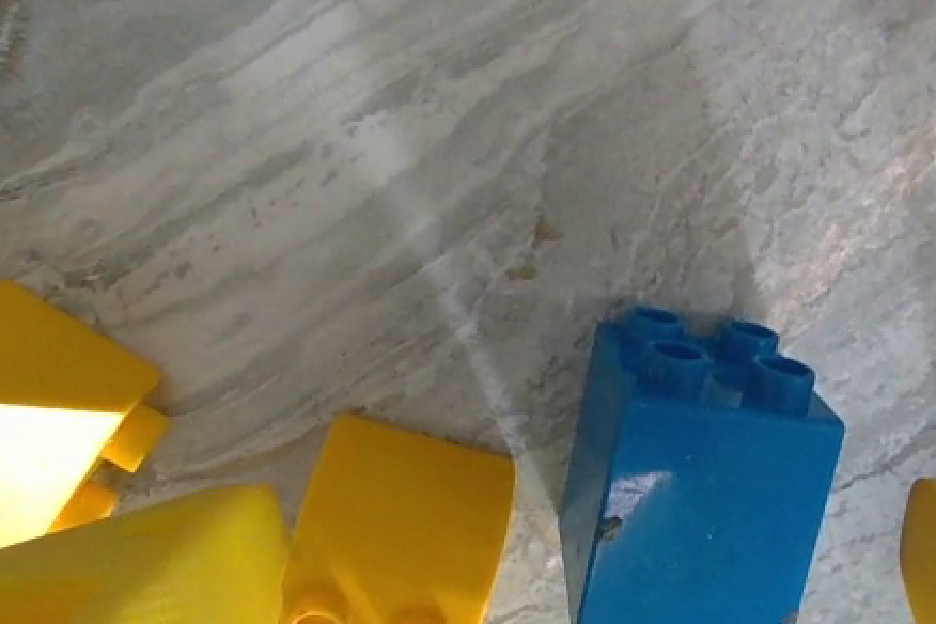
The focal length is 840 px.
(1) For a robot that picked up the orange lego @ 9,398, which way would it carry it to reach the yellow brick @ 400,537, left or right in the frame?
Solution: right
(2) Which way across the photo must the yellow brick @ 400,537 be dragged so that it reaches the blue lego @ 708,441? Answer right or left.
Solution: right
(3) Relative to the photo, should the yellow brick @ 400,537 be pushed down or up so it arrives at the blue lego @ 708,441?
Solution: up
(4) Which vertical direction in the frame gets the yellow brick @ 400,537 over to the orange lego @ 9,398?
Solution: up
